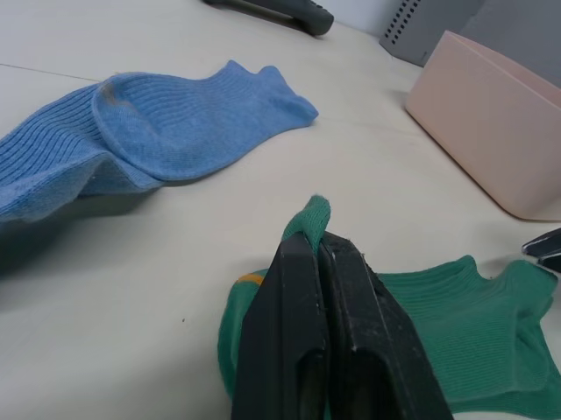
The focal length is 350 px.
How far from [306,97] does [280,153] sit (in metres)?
0.13

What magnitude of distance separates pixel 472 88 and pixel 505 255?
0.19m

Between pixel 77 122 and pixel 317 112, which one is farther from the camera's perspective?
pixel 317 112

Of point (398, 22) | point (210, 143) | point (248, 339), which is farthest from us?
point (398, 22)

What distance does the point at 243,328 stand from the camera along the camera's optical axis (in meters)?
0.07

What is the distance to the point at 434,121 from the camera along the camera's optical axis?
411 millimetres

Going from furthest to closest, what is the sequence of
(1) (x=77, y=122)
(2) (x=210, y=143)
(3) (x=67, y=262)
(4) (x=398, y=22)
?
1. (4) (x=398, y=22)
2. (2) (x=210, y=143)
3. (1) (x=77, y=122)
4. (3) (x=67, y=262)

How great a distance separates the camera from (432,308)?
0.18 metres

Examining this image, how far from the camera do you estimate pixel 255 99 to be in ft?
0.97

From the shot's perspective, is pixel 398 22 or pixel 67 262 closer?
pixel 67 262

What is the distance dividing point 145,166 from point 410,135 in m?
0.32

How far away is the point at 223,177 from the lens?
0.21 metres

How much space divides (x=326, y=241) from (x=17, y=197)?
0.09 metres

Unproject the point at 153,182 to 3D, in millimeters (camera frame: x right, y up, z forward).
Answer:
(-62, 13, 173)

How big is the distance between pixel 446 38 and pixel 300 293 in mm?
433

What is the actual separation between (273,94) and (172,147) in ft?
0.47

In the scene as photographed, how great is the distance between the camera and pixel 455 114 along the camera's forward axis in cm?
38.6

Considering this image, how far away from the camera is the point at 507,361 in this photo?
0.16m

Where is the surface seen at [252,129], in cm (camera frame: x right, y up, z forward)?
(-2.0, 5.9, 26.0)

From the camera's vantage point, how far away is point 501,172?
34.4 cm

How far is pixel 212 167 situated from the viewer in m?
0.20

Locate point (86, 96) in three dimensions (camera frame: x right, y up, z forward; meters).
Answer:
(-0.103, 0.059, 0.185)

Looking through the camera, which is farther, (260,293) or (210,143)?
(210,143)
